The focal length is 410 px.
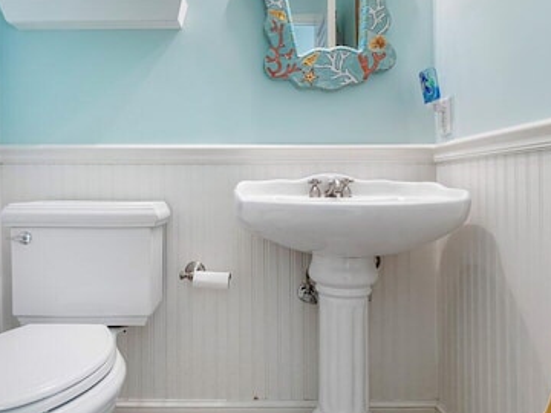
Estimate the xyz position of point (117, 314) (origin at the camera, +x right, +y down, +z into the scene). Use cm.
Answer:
(-46, 31, 116)

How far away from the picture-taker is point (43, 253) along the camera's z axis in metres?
1.14

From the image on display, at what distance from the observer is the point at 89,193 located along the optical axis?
53.3 inches

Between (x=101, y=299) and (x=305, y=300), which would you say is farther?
(x=305, y=300)

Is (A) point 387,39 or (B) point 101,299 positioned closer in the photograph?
(B) point 101,299

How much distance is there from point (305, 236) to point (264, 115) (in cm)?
62

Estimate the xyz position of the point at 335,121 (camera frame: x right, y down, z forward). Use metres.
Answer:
(0.20, -0.29, 1.43)

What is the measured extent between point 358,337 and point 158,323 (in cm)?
67

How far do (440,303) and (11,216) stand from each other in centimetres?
136

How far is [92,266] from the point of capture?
1.15 meters

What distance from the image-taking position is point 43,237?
1.14 m

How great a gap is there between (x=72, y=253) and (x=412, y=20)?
1.34 meters

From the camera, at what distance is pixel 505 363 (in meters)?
1.05

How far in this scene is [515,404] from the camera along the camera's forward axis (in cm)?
102

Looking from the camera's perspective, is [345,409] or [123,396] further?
[123,396]

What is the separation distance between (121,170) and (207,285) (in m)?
0.50

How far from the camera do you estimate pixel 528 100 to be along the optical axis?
99cm

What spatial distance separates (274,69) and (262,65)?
0.05 meters

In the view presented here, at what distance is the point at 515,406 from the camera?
102cm

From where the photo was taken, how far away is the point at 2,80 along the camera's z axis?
53.3 inches

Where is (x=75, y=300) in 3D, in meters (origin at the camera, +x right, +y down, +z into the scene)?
(-0.58, 0.27, 1.15)
